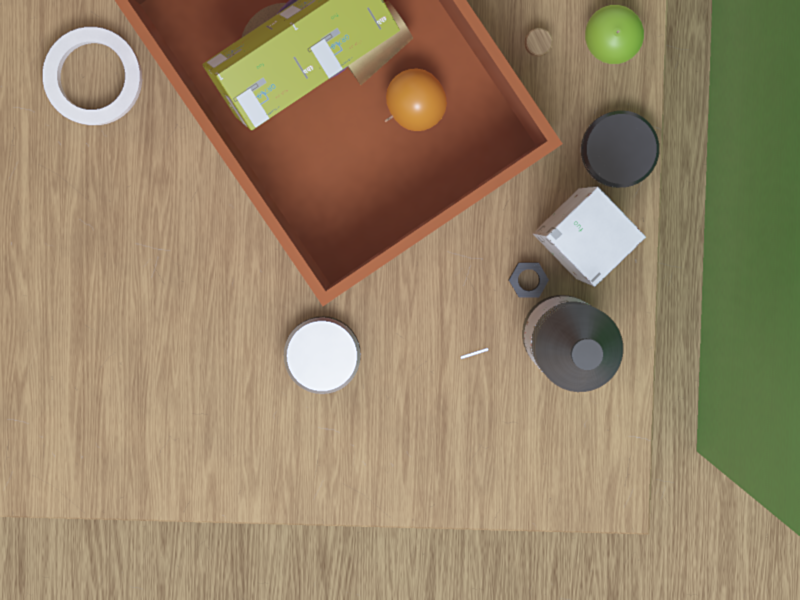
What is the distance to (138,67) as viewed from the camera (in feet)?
7.218

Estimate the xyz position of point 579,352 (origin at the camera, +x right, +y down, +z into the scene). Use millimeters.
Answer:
(174, 51, 1928)

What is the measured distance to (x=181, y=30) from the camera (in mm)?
2219

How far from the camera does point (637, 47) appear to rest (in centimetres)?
217.9

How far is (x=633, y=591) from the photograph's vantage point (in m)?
3.142

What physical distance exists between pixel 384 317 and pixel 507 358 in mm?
146

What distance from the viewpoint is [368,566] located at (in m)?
3.139

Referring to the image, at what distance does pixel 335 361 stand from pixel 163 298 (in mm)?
209

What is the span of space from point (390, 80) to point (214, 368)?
0.379 m

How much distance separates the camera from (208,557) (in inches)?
123.55

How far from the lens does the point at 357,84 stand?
7.292 feet

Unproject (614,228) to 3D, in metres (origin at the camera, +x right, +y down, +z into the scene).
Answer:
(0.218, -0.073, 2.023)

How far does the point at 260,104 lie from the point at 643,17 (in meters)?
0.469

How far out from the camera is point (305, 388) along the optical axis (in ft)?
7.247
